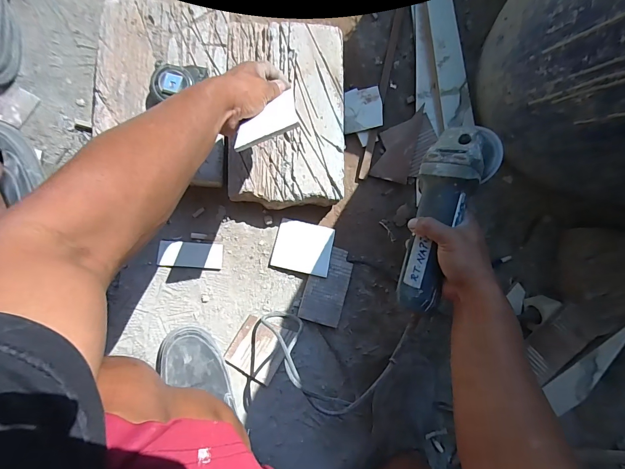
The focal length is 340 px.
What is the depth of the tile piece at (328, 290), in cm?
63.5
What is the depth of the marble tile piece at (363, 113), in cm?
66.5
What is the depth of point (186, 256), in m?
0.60
